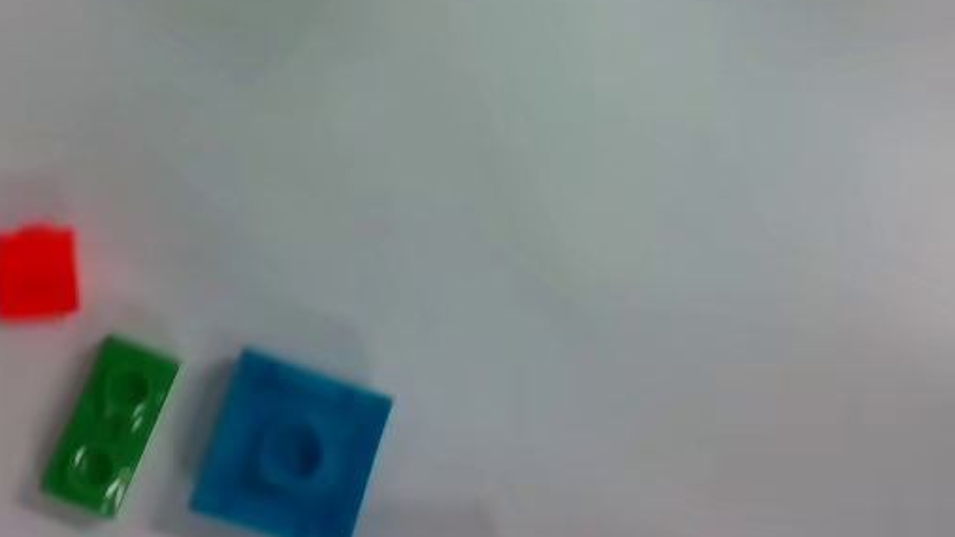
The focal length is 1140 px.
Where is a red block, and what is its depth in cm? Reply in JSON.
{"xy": [34, 276], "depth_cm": 21.5}
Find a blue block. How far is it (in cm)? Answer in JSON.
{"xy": [285, 473], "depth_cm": 22.0}
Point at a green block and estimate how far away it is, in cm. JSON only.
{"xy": [87, 473], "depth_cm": 21.4}
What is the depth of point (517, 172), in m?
0.250
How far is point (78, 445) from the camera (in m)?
0.213
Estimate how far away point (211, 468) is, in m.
0.219
